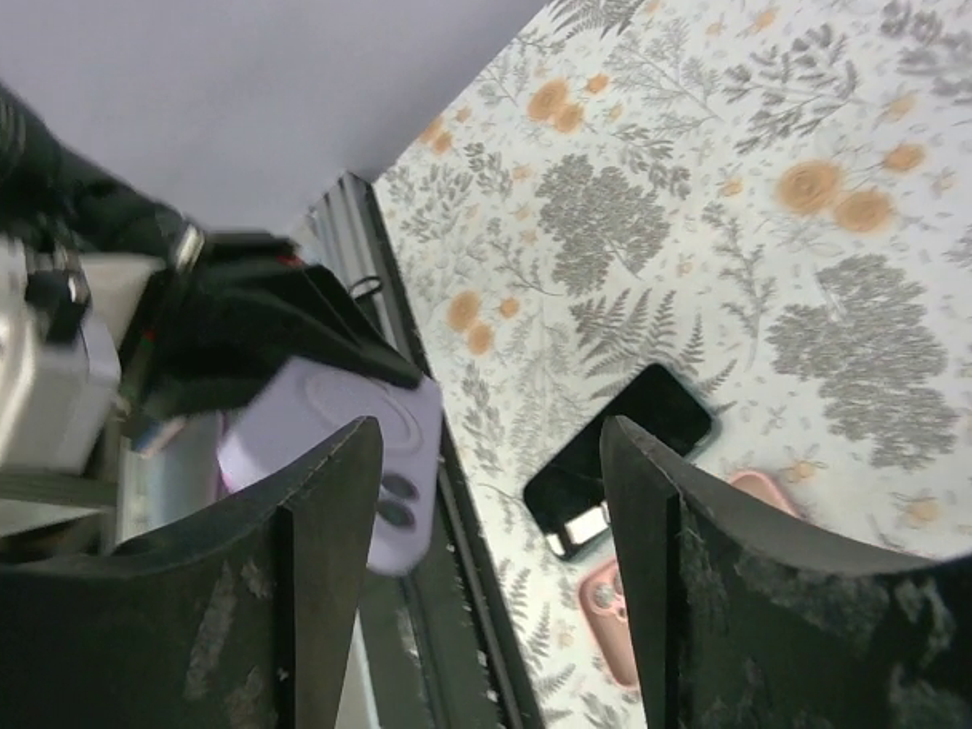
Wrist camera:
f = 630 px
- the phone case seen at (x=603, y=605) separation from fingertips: 313mm.
